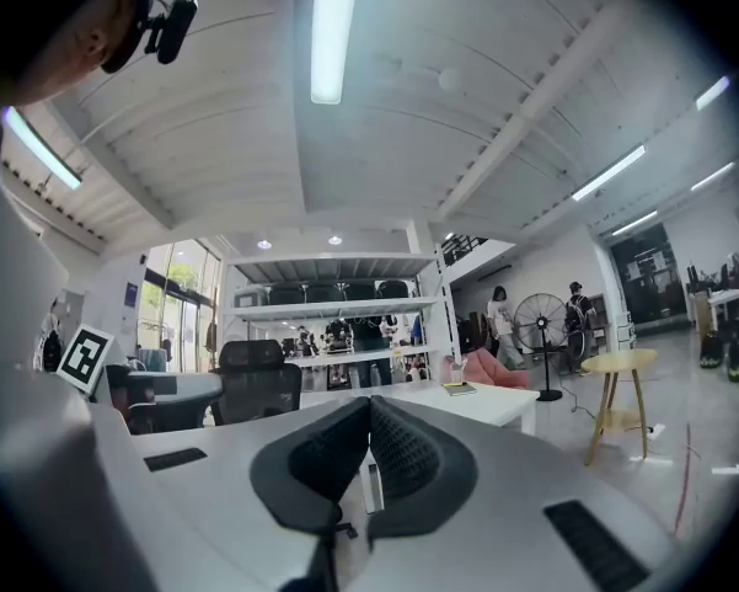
[request] The surface at 305,281 vs the surface at 258,390: is the first one farther from the camera? Return a boolean.
[reply] True
[request] The surface at 424,244 vs the surface at 287,371: is the first one farther from the camera? Return a boolean.
[reply] True
[request] The surface at 513,377 vs the surface at 299,203: is the first one farther from the camera? Return a boolean.
[reply] False
[request] How far does the surface at 355,255 lie from the point of view of this shot? Tell me briefly.
[reply] The estimated depth of the surface at 355,255 from the camera is 5.5 feet.
[request] In the actual world, the surface at 258,390 is how far from the surface at 424,244? Tell me briefly.
[reply] Going straight from the surface at 258,390 to the surface at 424,244 covers 7.9 feet.
[request] How far is the surface at 299,203 away from the surface at 513,377? Tell me briefly.
[reply] The surface at 513,377 lies at a distance from the surface at 299,203 of about 10.8 feet.
[request] If you stretched a string from the surface at 305,281 straight to the surface at 287,371, how long would it be? Tell me briefly.
[reply] Between the surface at 305,281 and the surface at 287,371, the distance is 4.4 feet.
